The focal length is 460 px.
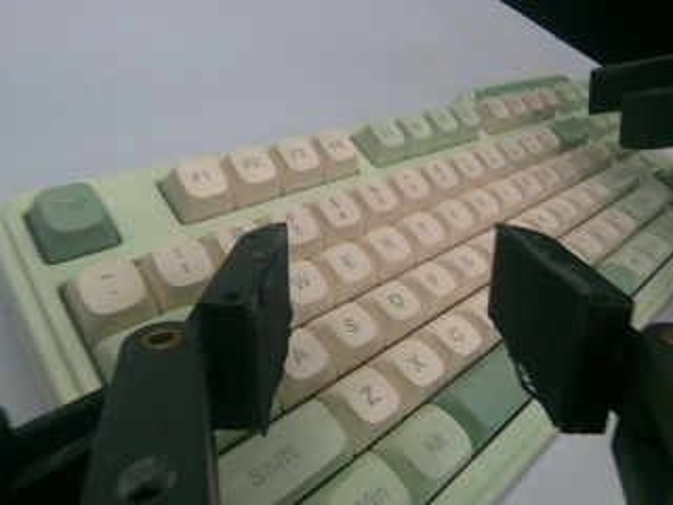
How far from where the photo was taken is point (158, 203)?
144mm

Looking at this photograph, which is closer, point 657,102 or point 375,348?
point 375,348

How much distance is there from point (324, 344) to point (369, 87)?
0.224 m

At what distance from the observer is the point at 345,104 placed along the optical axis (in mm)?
278

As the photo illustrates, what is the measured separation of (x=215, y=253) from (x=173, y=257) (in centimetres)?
1.2

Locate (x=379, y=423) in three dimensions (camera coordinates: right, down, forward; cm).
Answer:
(1.1, 4.3, 11.4)

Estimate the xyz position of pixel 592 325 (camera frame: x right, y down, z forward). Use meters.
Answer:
(0.039, 0.011, 0.069)

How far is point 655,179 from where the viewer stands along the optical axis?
0.270 metres

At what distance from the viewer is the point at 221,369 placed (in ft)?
0.245

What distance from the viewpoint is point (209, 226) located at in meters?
0.143

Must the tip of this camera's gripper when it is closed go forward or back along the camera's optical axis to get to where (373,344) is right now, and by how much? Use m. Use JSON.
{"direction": "forward", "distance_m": 0.019}

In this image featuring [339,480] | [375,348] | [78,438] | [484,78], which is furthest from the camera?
[484,78]

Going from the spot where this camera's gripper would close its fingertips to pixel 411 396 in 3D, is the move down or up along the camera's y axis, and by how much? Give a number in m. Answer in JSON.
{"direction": "down", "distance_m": 0.037}

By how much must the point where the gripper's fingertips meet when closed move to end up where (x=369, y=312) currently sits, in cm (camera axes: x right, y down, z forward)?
(-0.2, 1.6, 2.7)

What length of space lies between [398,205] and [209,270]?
76mm

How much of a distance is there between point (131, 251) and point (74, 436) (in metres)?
0.071

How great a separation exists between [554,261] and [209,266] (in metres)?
0.087

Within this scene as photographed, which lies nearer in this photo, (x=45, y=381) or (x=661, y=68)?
(x=45, y=381)

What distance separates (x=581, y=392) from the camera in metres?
0.072

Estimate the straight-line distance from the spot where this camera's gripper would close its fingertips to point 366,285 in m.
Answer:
0.036

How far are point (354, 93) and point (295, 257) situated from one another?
181mm

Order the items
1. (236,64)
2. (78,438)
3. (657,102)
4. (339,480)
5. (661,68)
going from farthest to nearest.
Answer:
(236,64) → (661,68) → (657,102) → (339,480) → (78,438)

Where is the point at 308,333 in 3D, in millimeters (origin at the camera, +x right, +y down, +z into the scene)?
(-8, 22, 125)

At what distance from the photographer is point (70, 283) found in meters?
0.113

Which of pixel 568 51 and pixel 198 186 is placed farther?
pixel 568 51

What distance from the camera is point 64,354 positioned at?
0.108 metres

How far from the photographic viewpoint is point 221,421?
0.077m
